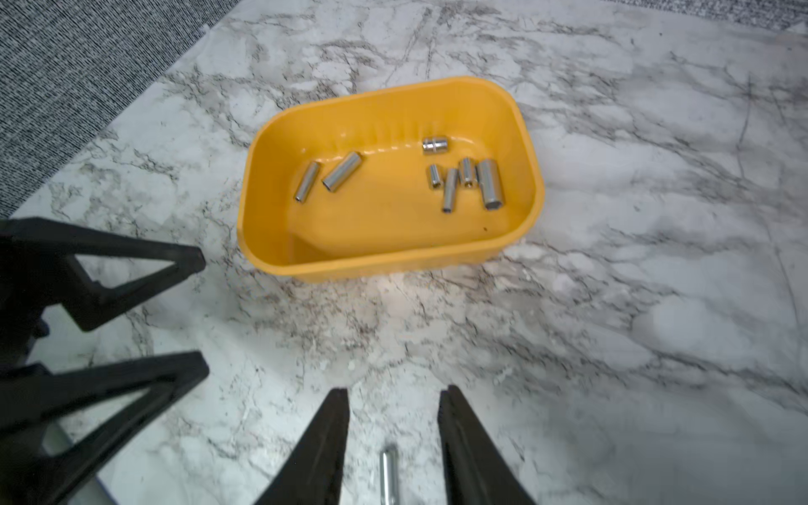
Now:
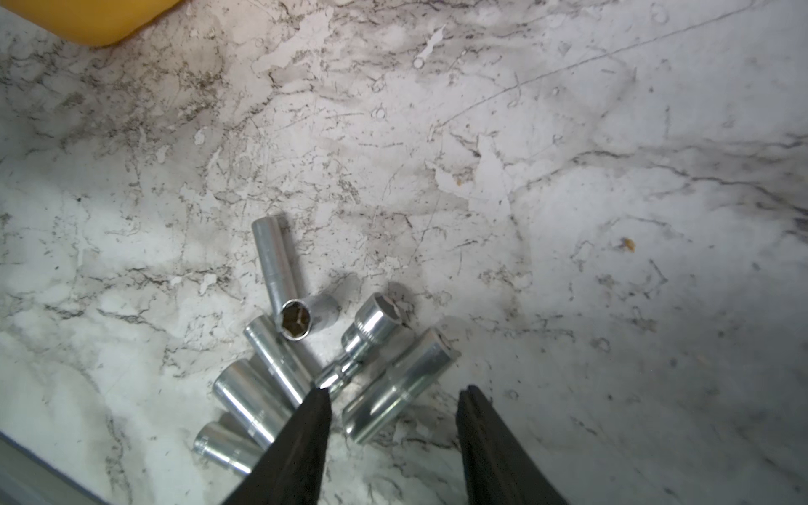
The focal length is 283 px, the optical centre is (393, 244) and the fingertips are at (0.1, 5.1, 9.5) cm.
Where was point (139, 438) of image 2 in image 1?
out of view
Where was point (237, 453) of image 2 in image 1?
out of view
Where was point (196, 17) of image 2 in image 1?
[367, 285]
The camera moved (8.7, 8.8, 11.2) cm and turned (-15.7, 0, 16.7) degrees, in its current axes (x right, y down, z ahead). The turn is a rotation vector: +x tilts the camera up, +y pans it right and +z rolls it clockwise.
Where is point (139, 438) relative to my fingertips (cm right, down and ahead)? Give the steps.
Match in image 1: out of view, so can't triangulate
Depth by eye: about 14.1 cm
Right of the camera: about -12.7 cm
Down from the camera: about 9.1 cm
Offset = (right, down, depth) - fingertips = (-12.7, 9.1, 14.1) - (0.1, 5.1, 9.5) = (-12.8, 4.0, 4.6) cm
Between the fingers? no
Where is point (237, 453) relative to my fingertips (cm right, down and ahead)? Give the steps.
Match in image 1: out of view, so can't triangulate
Depth by eye: about 12.0 cm
Right of the camera: about -6.6 cm
Down from the camera: about 8.3 cm
Offset = (right, down, depth) - fingertips = (-6.6, 8.3, 12.0) - (0.1, 5.1, 9.5) = (-6.7, 3.2, 2.5) cm
Between the fingers? no
